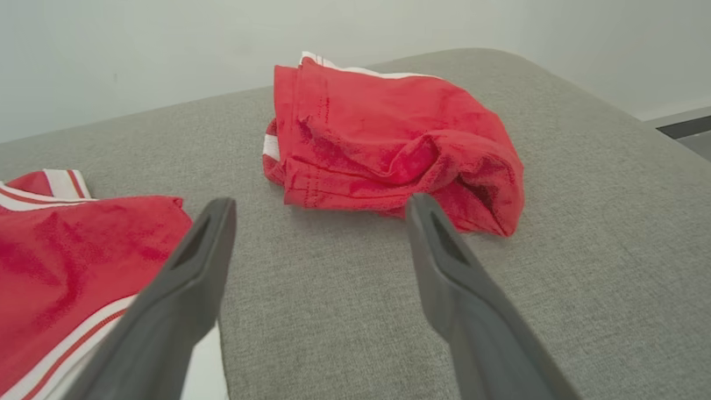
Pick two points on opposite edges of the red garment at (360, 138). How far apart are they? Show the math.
Physical size ≈ 14.7 cm
Opposite edges: (270, 125), (520, 161)
Apparent size = √((520 - 270)² + (161 - 125)²) = 253 px
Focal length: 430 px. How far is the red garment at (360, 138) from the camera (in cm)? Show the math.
Distance = focal length × physical size / apparent size = 430 × 14.7 / 253 = 25.0 cm
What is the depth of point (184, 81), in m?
0.623
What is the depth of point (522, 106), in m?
0.381
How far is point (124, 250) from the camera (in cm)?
23.3
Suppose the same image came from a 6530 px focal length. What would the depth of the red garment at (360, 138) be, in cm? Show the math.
Distance = focal length × physical size / apparent size = 6530 × 14.7 / 253 = 379.4 cm
